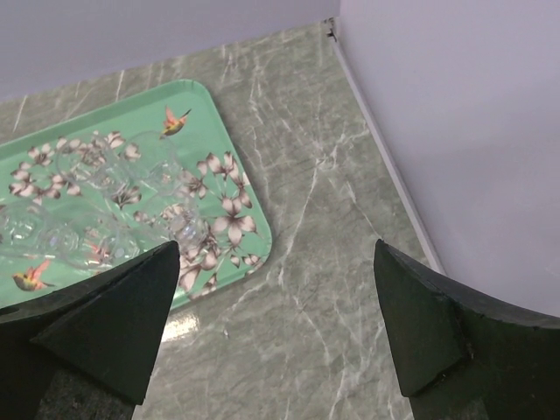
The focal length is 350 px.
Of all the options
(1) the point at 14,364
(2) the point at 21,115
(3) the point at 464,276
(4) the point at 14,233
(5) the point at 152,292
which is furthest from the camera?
(2) the point at 21,115

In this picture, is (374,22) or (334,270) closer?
(334,270)

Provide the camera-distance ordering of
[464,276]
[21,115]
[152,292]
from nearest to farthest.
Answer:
[152,292], [464,276], [21,115]

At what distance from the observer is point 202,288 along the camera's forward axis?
41.2cm

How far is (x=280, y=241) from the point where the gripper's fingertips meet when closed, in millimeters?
287

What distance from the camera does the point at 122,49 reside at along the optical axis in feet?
1.67

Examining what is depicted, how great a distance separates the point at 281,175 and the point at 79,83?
35.4 centimetres

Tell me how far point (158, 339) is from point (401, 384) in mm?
87

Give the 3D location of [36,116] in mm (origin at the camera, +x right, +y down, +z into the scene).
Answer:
(-374, -136, 508)

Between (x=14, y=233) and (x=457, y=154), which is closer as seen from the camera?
(x=457, y=154)

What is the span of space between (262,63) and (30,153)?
0.36 metres

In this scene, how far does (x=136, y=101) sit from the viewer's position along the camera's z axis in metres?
0.50

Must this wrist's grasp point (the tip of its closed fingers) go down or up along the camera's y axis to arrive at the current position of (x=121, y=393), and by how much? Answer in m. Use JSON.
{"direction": "down", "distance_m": 0.035}

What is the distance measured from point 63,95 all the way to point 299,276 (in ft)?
1.48

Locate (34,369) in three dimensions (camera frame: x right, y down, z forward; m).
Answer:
(-0.049, 0.031, 0.066)

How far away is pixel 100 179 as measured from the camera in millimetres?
465

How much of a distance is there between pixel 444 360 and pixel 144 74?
22.51 inches

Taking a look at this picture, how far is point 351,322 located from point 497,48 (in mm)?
306

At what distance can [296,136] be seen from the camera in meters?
0.49

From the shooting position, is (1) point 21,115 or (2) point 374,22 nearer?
(2) point 374,22

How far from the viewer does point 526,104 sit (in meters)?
0.26

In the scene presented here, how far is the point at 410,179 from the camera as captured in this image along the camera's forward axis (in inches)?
18.28

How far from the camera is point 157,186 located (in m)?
0.46

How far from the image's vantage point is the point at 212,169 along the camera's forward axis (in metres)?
0.47

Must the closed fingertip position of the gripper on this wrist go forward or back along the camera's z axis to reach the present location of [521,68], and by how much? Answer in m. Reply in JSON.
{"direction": "forward", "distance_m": 0.107}

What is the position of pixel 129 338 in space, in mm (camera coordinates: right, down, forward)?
(-48, 39, 103)

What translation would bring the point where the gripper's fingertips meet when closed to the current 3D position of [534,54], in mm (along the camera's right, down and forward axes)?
(182, -128, 94)
